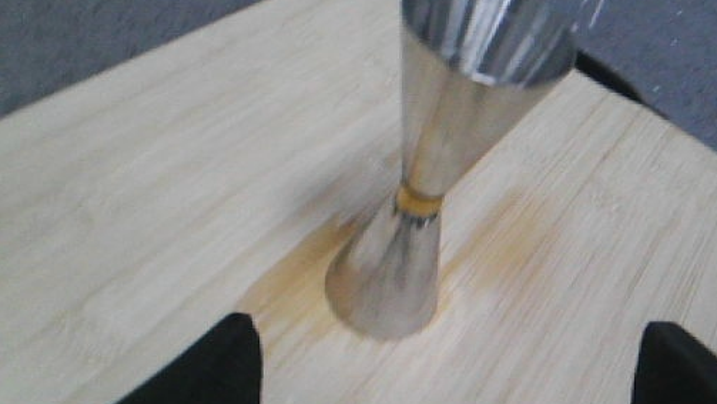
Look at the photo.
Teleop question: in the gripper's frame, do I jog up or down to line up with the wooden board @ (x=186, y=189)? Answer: down
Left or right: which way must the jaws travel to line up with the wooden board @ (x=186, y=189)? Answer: left
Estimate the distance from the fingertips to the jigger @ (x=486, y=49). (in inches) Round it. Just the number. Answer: 4
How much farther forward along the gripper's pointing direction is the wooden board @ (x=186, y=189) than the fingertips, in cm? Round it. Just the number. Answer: 14
